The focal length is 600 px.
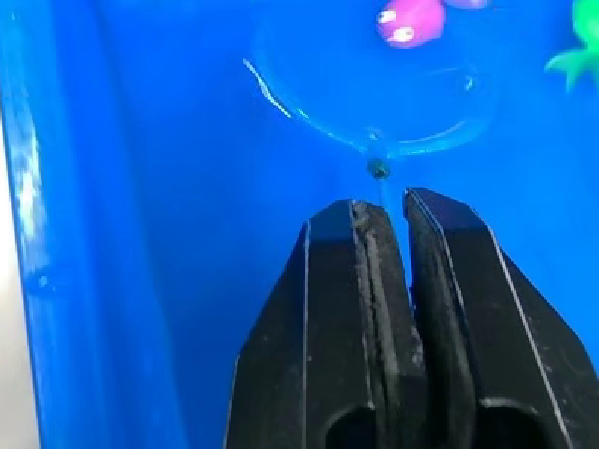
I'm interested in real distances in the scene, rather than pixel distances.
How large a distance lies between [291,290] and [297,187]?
0.086 metres

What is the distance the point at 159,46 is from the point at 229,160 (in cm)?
4.1

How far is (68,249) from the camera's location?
8.8 centimetres

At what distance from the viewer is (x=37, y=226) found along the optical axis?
8.7 cm

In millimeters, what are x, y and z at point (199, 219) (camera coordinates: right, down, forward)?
(-25, -2, 151)

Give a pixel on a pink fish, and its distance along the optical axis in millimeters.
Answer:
[413, 18], 167 millimeters

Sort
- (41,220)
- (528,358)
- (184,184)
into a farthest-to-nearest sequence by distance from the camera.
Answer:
1. (184,184)
2. (41,220)
3. (528,358)

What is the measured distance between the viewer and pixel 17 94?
0.093 metres

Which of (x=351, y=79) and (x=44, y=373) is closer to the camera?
(x=44, y=373)

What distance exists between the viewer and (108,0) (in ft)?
0.552

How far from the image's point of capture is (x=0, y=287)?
15.1 cm

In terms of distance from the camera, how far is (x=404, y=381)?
6.1 centimetres

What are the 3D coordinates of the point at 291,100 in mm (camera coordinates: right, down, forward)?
(-2, -34, 164)

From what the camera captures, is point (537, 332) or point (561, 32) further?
point (561, 32)

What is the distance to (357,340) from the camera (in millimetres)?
63

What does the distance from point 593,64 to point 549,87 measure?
0.055ft

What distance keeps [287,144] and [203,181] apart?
0.078 feet

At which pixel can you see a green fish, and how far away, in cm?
[592,34], 17.7 cm

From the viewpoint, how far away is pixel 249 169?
156 mm
